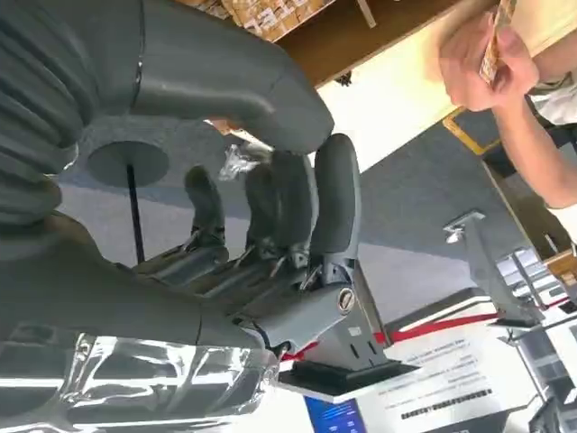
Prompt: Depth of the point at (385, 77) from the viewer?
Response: 40.9 centimeters.

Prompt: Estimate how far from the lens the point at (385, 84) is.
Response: 41.8 centimeters.

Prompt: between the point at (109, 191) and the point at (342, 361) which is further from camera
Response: The point at (109, 191).

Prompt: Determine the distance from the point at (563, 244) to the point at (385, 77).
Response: 218.7 centimeters.

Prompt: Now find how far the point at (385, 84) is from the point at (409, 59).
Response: 3.6 centimeters.

